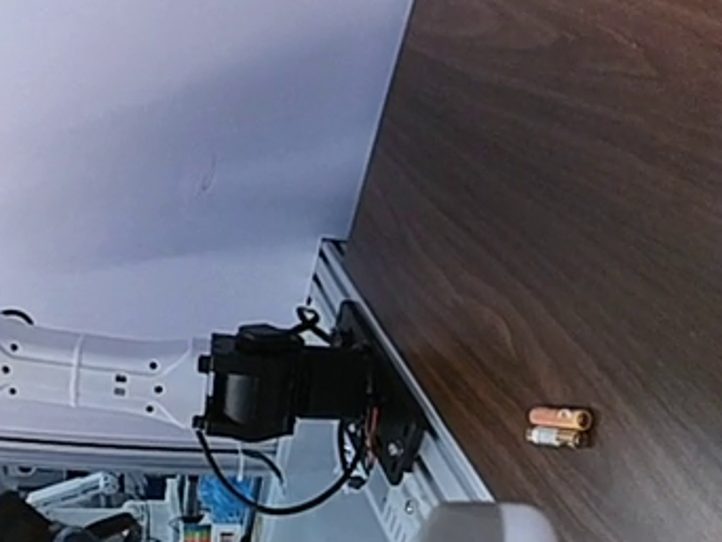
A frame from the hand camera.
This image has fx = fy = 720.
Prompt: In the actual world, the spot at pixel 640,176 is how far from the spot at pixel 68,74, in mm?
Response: 526 millimetres

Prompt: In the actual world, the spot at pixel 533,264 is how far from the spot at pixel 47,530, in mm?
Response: 318 millimetres

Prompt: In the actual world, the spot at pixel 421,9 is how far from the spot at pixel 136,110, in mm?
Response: 285 millimetres

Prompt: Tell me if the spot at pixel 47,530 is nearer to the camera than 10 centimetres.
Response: No.

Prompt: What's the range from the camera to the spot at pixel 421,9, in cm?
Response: I'd say 61.6 centimetres.

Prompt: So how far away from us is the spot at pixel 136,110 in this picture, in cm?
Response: The spot at pixel 136,110 sits about 66.0 centimetres away.

